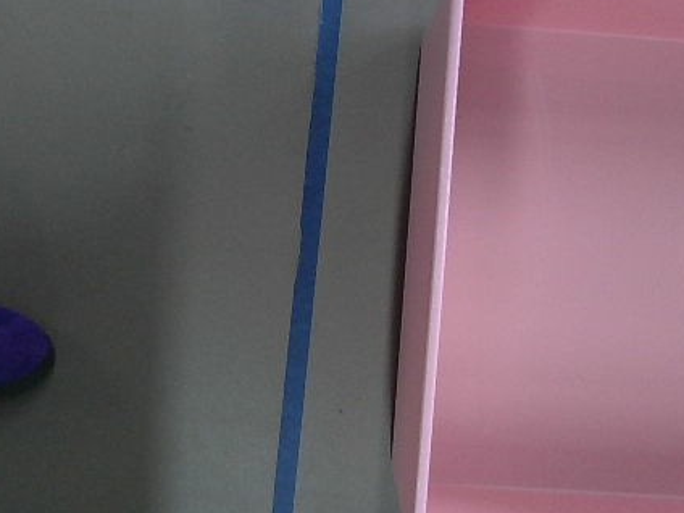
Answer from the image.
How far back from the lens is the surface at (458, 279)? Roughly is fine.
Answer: Roughly 0.36 m.
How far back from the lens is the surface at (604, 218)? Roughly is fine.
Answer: Roughly 0.37 m.
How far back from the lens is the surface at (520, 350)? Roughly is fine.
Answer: Roughly 0.37 m.
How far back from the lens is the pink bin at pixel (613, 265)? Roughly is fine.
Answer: Roughly 0.37 m.
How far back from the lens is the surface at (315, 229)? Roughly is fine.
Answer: Roughly 0.36 m.
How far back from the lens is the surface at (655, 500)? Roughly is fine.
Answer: Roughly 0.38 m.
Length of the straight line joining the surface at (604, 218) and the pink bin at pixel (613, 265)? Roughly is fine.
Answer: Roughly 0.02 m.
